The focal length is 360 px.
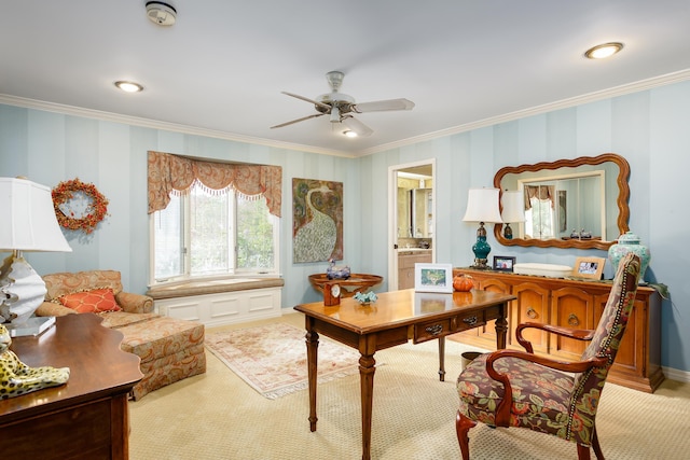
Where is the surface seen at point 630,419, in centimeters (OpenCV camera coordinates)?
(189, 126, 239)

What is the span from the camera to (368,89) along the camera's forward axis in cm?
327

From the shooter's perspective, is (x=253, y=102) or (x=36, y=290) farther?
(x=253, y=102)

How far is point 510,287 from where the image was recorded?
357 cm

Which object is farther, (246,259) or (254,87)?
(246,259)

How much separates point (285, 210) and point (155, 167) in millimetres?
1798

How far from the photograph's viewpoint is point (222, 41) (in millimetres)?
2449

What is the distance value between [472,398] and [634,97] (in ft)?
10.2

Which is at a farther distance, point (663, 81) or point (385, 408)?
point (663, 81)

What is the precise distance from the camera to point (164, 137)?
4.38 meters

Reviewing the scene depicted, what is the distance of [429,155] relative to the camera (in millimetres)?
4895

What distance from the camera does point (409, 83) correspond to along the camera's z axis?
124 inches

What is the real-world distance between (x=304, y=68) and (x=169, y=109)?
183cm

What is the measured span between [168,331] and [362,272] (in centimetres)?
358

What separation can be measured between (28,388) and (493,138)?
4.38m

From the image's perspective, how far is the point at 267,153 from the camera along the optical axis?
5.21 m

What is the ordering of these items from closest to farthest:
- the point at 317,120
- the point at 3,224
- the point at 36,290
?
1. the point at 3,224
2. the point at 36,290
3. the point at 317,120

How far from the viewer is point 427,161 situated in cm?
492

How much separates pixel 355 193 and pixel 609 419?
4.47 m

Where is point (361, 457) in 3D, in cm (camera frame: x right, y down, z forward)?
(9, 127, 202)

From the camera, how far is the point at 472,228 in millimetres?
4414

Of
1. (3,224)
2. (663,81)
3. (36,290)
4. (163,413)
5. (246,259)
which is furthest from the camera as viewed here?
(246,259)

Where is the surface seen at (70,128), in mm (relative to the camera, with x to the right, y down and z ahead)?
(-2894, -1069, 3818)
